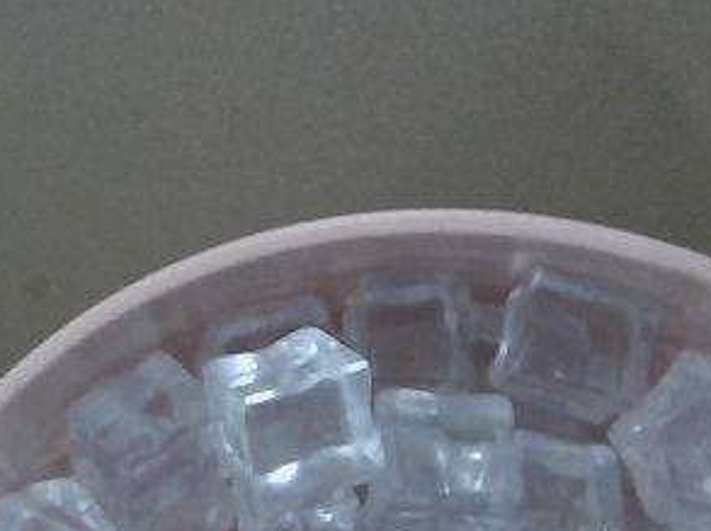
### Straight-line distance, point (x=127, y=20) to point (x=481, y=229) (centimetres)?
13.1

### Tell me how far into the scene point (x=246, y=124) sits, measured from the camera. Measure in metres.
0.265

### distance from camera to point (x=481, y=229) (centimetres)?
17.2

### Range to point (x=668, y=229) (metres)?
0.261

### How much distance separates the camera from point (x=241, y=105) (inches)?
10.4

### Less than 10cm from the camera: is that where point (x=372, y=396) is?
No

